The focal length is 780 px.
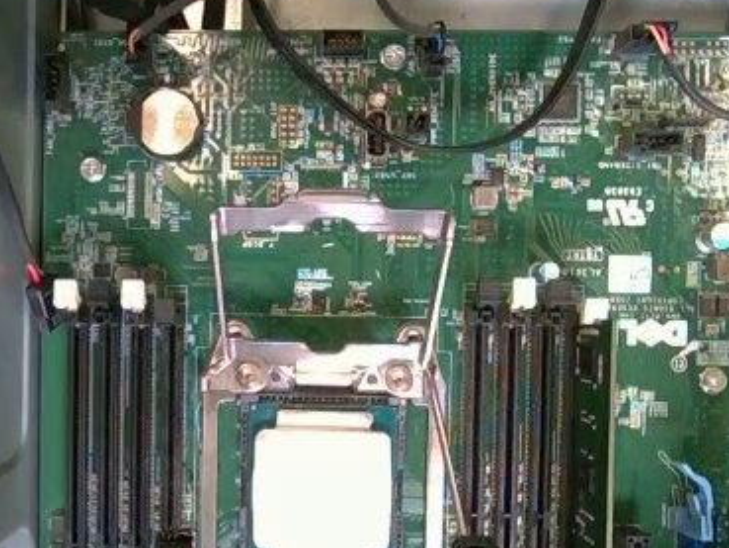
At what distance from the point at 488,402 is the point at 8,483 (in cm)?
14.9

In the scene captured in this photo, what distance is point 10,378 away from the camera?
0.720ft

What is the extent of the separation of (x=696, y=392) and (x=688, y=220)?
0.054m

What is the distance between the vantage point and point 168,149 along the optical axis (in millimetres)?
240

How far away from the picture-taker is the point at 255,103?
0.249 m

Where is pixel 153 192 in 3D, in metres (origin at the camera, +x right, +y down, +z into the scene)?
(-0.067, -0.026, 0.244)

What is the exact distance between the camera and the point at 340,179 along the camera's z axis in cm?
24.9

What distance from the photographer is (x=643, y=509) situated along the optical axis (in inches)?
9.92

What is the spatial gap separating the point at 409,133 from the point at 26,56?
4.71 inches

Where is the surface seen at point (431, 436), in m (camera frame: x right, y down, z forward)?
(0.021, 0.051, 0.246)

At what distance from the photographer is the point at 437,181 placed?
0.825 ft

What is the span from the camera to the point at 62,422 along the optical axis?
0.237m

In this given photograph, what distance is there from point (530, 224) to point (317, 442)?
9.5 cm

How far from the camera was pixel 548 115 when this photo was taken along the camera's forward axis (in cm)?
25.5

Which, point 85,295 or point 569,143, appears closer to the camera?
point 85,295

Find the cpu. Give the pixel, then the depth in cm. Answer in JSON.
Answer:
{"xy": [319, 499], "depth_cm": 23.5}

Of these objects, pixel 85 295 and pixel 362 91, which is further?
pixel 362 91
